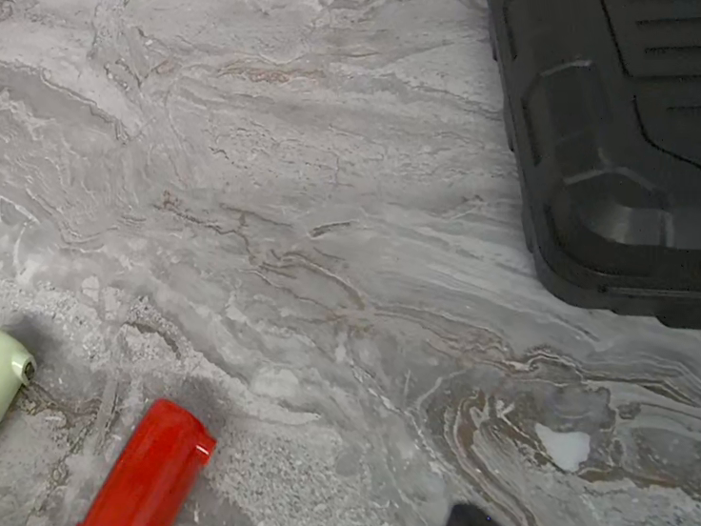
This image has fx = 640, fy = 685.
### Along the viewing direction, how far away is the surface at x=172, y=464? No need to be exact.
about 31 cm

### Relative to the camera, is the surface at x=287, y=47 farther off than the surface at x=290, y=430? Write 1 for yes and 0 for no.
1

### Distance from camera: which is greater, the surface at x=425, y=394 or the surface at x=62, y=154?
the surface at x=62, y=154

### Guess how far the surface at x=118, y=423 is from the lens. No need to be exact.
about 34 cm

